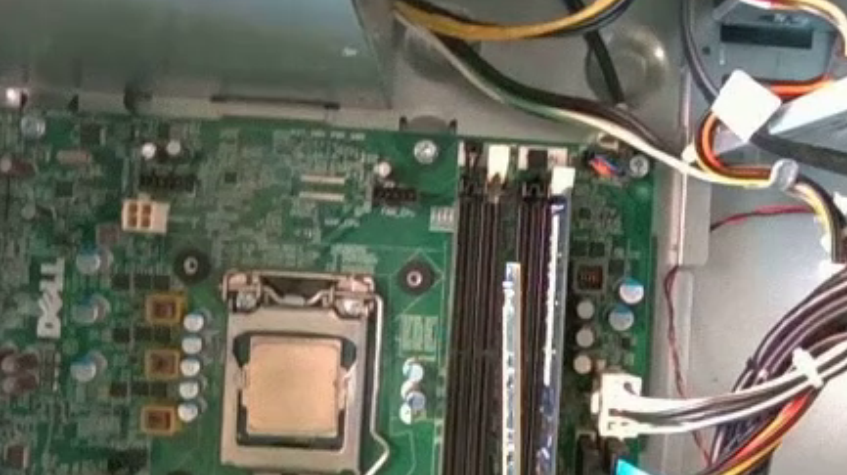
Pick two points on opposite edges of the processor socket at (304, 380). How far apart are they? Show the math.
Physical size ≈ 5.0 cm
Opposite edges: (226, 379), (377, 381)
Apparent size = √((377 − 226)² + (381 − 379)²) = 151 px
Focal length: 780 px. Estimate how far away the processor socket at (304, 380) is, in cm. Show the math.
Distance = focal length × physical size ÷ apparent size = 780 × 5.0 ÷ 151 = 25.8 cm
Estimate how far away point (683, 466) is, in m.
0.277
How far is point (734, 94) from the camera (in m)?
0.196
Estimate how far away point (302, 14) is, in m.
0.166
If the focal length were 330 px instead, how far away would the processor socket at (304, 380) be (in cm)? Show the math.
Distance = focal length × physical size ÷ apparent size = 330 × 5.0 ÷ 151 = 10.9 cm
